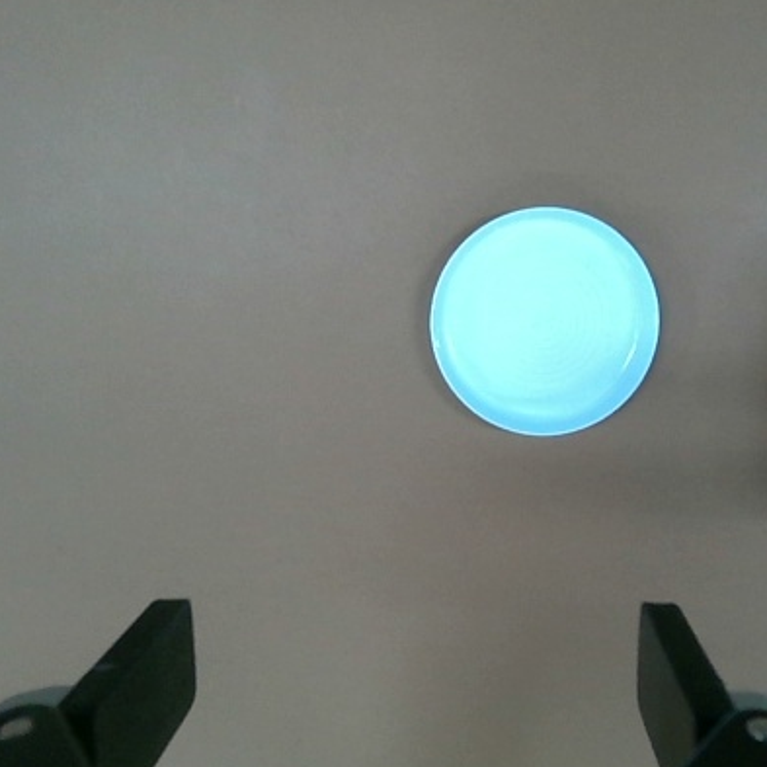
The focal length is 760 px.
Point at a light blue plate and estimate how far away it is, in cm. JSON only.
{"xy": [545, 311], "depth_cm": 62.7}
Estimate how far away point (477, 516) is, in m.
0.65
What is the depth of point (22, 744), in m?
0.10
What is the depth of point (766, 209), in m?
0.62
